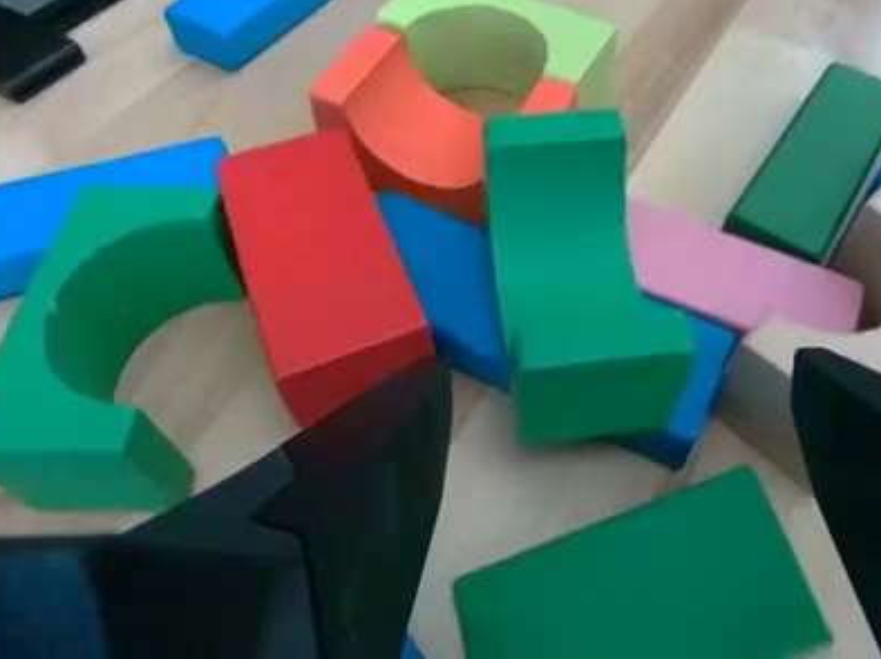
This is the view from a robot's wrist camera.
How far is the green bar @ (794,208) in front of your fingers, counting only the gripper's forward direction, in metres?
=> About 0.073 metres.
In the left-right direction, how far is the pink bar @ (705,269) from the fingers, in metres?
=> Right by 0.025 metres.
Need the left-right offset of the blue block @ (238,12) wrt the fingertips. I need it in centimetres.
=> Left by 10.5 centimetres.
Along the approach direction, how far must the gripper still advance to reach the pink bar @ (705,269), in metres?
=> About 0.057 metres.
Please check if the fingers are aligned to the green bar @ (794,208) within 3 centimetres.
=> No.
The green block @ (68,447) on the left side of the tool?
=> Yes.
